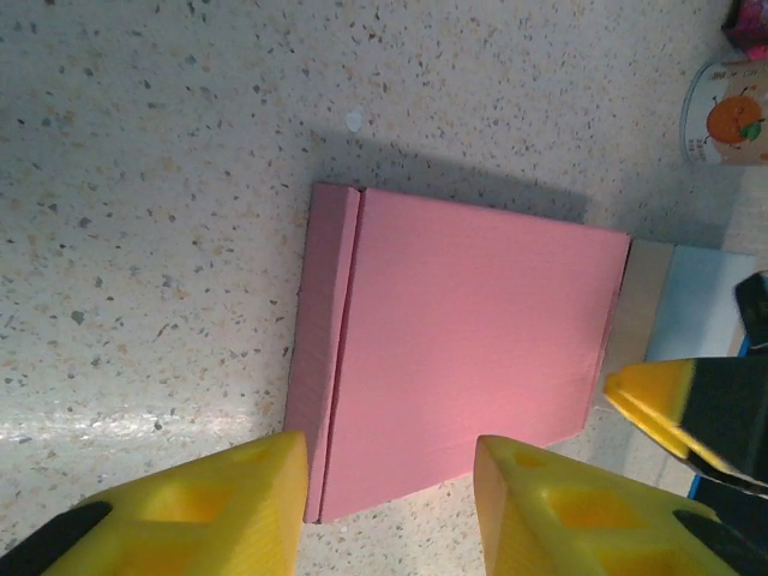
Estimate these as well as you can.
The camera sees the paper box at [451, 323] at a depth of 20cm.
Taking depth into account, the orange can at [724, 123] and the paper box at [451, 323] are 28cm apart.
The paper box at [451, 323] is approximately 13cm in width.
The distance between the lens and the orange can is 33cm.
